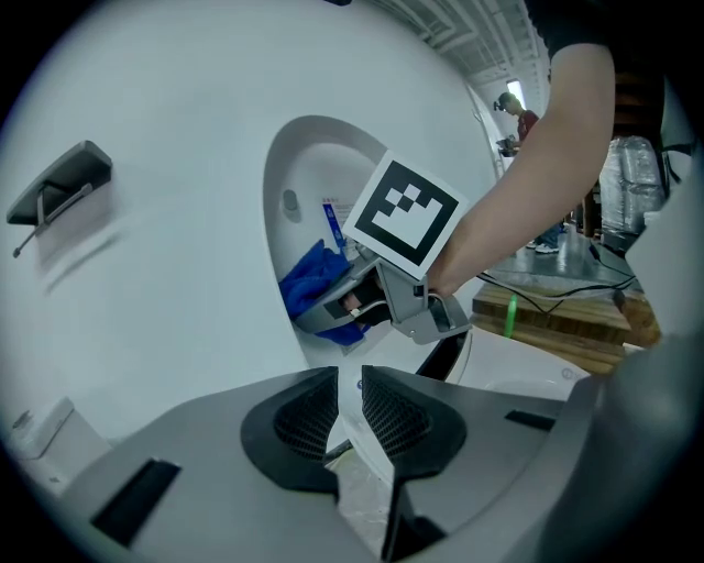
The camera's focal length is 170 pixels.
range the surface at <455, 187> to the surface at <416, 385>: 0.939 m
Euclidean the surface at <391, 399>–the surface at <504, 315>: 1.182 m
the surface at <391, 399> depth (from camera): 0.078 m
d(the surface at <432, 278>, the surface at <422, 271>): 0.048 m
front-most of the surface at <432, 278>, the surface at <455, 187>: the surface at <432, 278>
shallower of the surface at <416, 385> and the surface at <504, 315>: the surface at <416, 385>
